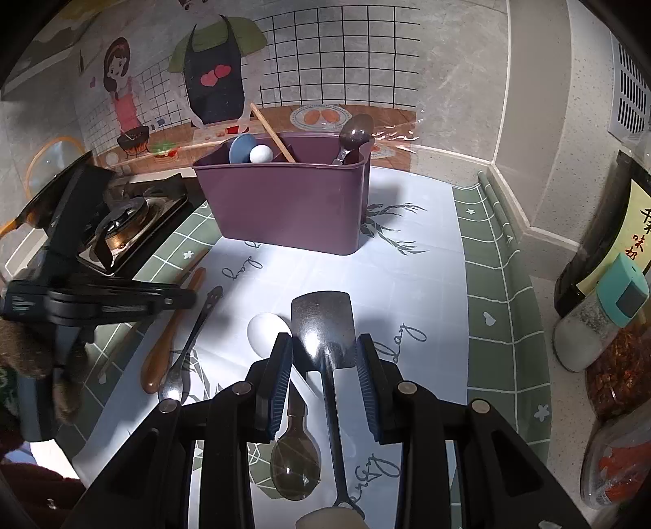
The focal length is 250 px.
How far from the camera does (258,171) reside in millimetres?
211

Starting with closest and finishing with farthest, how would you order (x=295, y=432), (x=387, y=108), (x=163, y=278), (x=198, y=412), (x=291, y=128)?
(x=198, y=412)
(x=295, y=432)
(x=163, y=278)
(x=387, y=108)
(x=291, y=128)

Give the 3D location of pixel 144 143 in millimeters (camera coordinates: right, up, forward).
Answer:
(-534, 396, 521)

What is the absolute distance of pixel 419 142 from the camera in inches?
14.13

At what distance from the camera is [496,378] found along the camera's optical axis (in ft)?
0.52

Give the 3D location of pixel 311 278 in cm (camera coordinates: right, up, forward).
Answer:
(-1.3, -0.2, 24.8)

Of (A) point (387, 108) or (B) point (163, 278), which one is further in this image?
(A) point (387, 108)

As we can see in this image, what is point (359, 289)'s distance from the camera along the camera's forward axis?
9.27 inches

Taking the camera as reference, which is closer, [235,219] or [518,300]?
[518,300]

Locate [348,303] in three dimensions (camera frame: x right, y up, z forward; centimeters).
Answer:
(1.4, -1.6, 14.5)

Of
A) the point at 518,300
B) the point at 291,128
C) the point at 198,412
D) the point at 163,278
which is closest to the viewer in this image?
the point at 198,412

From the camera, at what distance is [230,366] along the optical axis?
18.6 centimetres

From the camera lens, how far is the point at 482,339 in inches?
7.32

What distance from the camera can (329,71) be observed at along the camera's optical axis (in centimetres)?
31.2

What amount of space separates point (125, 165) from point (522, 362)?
1.07 meters

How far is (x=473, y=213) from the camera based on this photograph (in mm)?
316

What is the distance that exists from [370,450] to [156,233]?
1.286 feet

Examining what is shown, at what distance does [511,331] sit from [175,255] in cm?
39.1

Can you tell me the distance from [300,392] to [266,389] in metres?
0.10

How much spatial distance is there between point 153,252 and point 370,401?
34.2cm

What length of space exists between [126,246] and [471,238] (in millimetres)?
503

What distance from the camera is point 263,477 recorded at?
12.6 centimetres

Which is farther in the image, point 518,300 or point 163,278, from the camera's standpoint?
point 163,278
